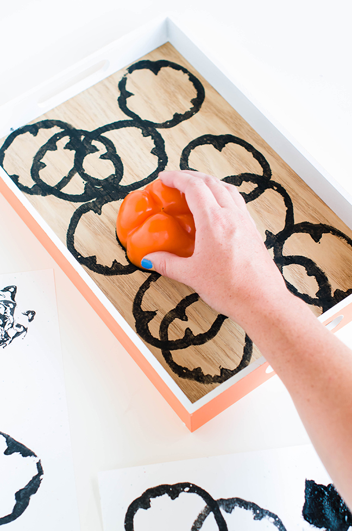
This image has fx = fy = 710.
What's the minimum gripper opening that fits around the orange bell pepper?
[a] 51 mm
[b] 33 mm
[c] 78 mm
c

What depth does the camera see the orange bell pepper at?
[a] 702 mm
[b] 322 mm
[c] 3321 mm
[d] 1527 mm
a

